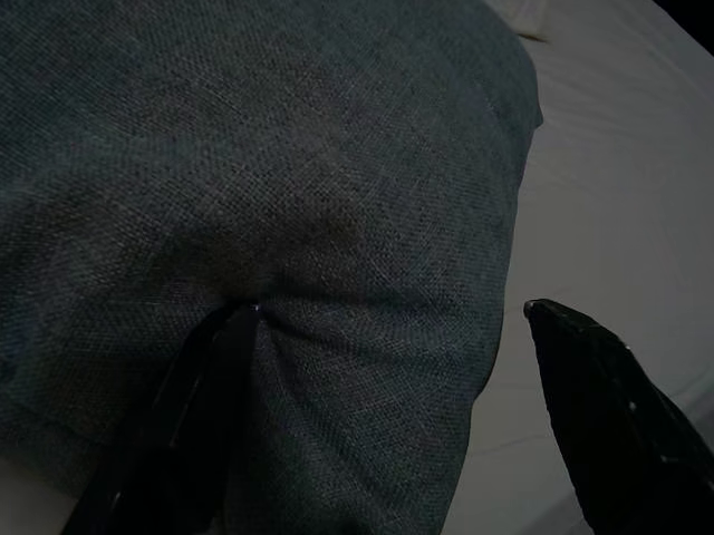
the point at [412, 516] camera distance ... 10.1 centimetres
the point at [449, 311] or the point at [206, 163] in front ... the point at [206, 163]
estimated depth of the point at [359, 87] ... 10.6 centimetres
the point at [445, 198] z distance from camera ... 11.4 centimetres
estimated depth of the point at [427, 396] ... 10.5 centimetres
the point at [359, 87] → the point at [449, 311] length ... 5.7 centimetres
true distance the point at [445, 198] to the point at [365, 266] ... 3.0 centimetres
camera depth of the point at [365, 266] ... 10.0 centimetres
